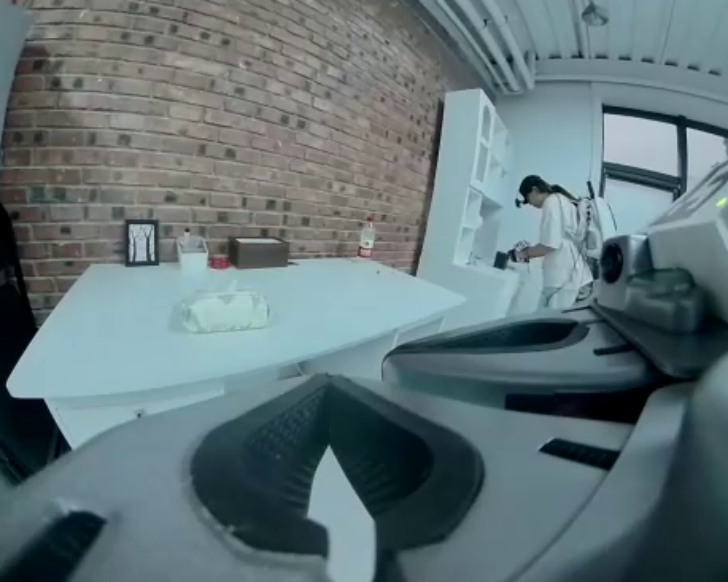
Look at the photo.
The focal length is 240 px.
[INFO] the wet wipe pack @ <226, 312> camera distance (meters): 0.394
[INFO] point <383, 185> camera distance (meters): 1.256
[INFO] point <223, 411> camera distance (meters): 0.072
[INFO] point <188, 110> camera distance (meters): 0.506
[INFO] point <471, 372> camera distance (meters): 0.082
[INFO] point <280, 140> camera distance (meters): 0.772
